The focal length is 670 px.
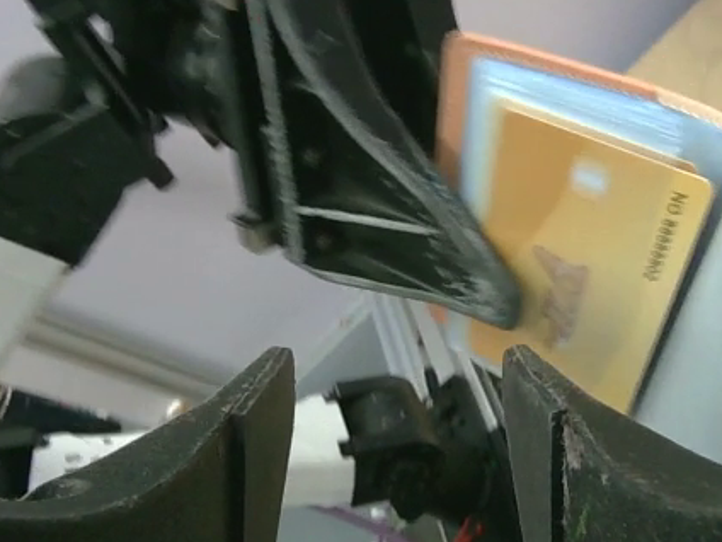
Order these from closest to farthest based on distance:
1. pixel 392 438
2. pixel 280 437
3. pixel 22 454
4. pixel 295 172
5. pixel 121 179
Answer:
1. pixel 280 437
2. pixel 295 172
3. pixel 121 179
4. pixel 22 454
5. pixel 392 438

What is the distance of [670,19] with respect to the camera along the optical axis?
0.624m

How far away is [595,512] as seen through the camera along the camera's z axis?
7.6 cm

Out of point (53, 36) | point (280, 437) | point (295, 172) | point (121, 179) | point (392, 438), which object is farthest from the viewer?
point (392, 438)

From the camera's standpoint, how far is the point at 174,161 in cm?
63.5

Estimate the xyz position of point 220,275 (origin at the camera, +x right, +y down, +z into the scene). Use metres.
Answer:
(-0.150, 0.005, 0.731)

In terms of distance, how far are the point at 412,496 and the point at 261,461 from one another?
386mm

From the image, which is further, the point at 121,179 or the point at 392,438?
the point at 392,438

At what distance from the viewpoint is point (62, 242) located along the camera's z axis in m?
0.298

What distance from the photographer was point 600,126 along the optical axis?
0.148m

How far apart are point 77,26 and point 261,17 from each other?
0.363 ft

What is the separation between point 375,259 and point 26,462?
29.5 cm

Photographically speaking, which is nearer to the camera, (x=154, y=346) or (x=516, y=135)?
(x=516, y=135)

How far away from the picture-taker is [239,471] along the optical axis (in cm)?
9.8

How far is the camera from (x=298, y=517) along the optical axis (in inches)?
27.60

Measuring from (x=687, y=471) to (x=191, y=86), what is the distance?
0.229 meters

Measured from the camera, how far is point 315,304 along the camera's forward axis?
0.785 m

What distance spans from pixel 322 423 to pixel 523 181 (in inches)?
12.69

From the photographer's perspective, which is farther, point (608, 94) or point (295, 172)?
point (295, 172)

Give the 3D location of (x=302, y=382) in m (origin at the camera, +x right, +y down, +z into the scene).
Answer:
(-0.070, 0.134, 0.807)

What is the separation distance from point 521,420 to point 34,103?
0.793ft

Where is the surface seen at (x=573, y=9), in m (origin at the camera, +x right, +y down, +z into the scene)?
(0.195, -0.240, 0.606)

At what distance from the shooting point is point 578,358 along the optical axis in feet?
0.602
